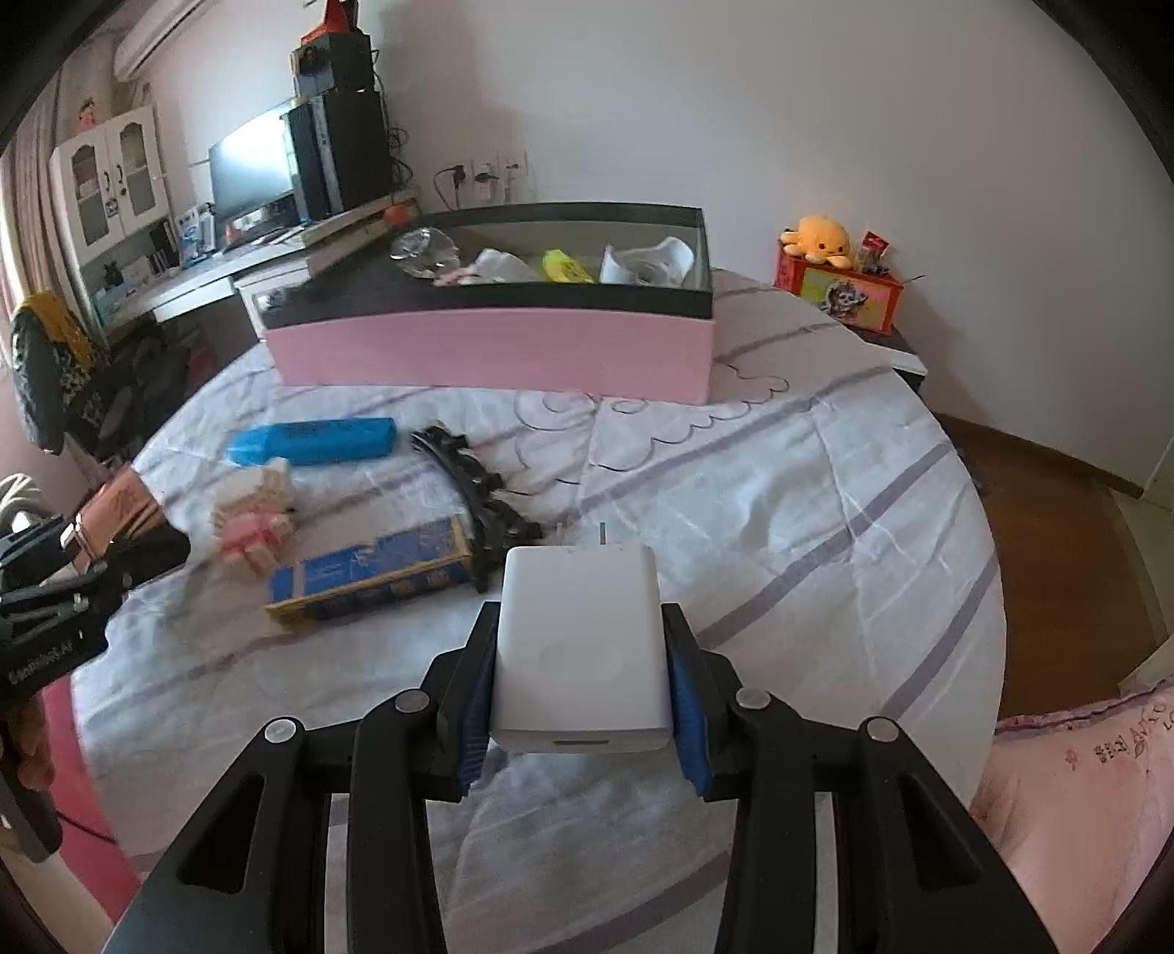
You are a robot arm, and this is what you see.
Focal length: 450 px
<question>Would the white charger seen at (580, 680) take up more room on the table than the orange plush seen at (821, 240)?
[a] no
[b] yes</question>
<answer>[a]</answer>
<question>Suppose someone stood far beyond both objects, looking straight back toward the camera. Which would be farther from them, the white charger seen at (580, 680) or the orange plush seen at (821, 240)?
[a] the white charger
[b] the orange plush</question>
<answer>[a]</answer>
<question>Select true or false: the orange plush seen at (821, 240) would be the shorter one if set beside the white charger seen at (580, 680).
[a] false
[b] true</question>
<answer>[a]</answer>
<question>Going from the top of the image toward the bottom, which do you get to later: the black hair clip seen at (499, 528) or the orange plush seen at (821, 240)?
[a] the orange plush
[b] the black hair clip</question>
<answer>[b]</answer>
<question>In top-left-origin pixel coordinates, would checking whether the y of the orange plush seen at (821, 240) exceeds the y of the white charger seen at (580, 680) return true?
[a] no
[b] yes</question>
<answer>[a]</answer>
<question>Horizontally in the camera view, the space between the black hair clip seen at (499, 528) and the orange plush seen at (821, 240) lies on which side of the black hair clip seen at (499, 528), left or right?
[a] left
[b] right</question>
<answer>[b]</answer>
